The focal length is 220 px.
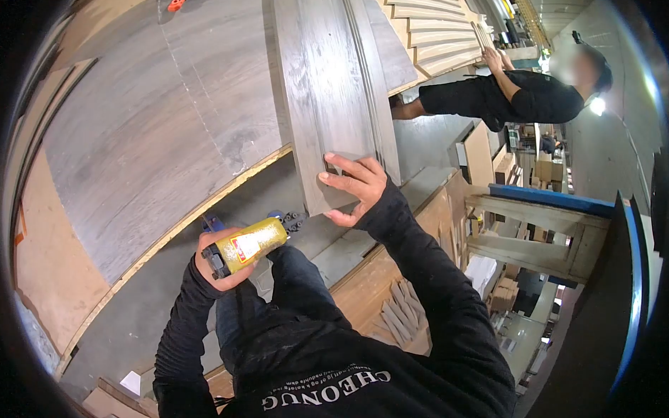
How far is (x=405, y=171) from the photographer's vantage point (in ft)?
5.641

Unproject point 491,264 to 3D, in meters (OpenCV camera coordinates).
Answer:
(2.457, 0.890, 2.716)

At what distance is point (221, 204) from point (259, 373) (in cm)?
86.3

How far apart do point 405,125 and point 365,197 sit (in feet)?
5.019

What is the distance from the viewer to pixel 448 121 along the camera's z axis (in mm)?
1912

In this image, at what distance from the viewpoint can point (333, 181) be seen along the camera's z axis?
0.308 m

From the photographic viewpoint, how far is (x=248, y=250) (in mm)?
224

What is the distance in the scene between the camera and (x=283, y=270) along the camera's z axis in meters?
0.658

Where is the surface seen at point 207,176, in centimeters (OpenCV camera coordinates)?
(-16.3, -4.0, 24.5)

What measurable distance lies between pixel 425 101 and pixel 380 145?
84.2 centimetres

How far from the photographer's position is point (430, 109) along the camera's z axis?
38.66 inches

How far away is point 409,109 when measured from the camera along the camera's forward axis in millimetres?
1070

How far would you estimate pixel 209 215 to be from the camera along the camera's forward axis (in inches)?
37.07

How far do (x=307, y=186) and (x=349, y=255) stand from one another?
38.21 inches

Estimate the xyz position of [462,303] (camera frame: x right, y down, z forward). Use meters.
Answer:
(0.198, 0.148, 0.275)

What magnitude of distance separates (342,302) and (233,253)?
38.08 inches

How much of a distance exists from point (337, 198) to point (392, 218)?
3.67 inches

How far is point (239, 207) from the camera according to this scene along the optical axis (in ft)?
3.256
